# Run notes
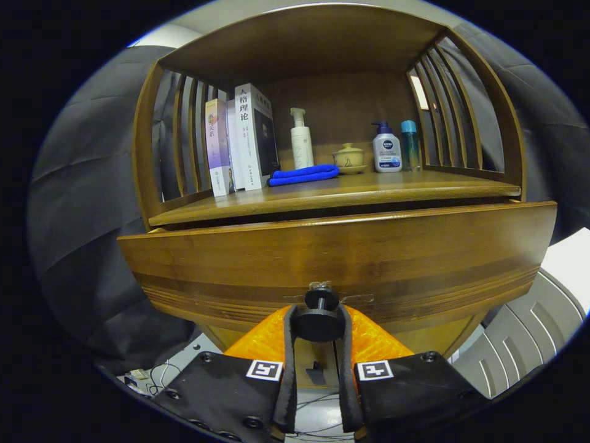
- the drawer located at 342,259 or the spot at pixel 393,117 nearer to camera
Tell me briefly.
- The drawer located at 342,259, it seems.
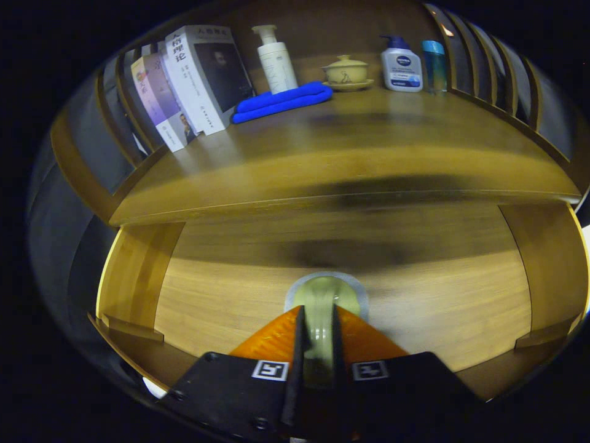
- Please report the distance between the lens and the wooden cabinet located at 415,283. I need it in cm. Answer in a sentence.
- It's roughly 15.1 centimetres from the lens.
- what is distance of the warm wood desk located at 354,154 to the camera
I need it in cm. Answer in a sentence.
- It's about 11.1 centimetres away.
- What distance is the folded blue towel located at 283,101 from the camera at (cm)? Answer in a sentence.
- The depth is 20.9 centimetres.
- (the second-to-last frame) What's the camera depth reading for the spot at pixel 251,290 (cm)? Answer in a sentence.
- The camera is 16.8 centimetres from the spot at pixel 251,290.
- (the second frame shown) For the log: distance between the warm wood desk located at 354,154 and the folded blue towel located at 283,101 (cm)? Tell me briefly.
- approx 16.7 centimetres
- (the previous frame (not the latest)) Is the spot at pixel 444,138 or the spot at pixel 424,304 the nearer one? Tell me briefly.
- The spot at pixel 424,304, it seems.
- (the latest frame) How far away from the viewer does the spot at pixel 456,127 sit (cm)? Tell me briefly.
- 11.1 centimetres, roughly.
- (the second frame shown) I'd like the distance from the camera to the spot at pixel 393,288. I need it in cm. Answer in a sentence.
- I'd estimate 15.6 centimetres.
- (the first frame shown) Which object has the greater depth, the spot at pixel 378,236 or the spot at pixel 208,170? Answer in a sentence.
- That would be the spot at pixel 208,170.
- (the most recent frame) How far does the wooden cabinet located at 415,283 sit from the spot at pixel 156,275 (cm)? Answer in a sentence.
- That's roughly 32.2 centimetres.
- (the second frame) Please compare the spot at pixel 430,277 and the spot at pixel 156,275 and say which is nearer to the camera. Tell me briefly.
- The spot at pixel 430,277, by the look of it.
